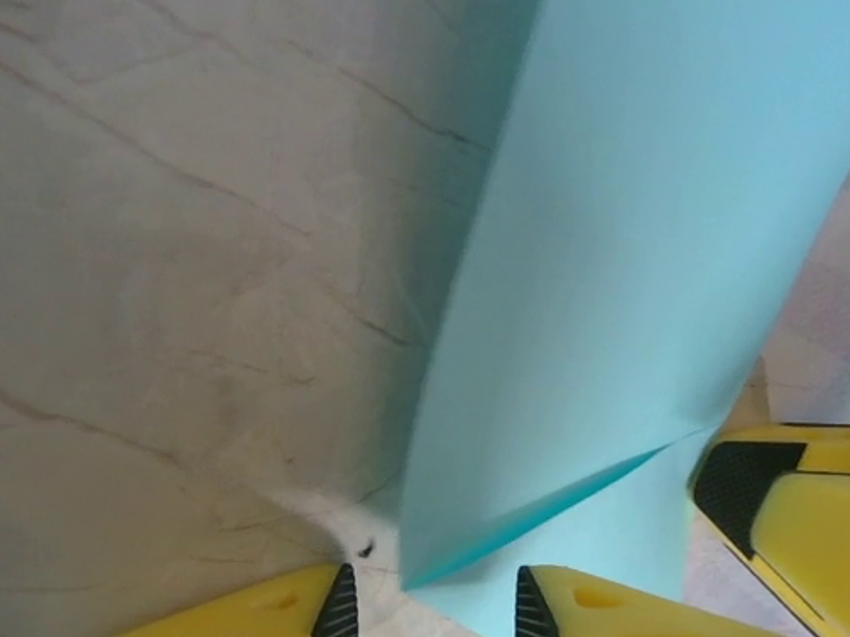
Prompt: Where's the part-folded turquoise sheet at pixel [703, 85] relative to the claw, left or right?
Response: I'm going with right.

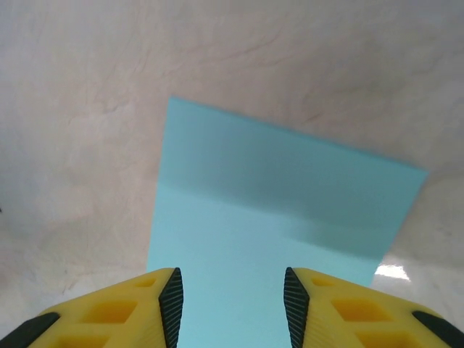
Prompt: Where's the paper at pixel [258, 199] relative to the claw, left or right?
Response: I'm going with right.

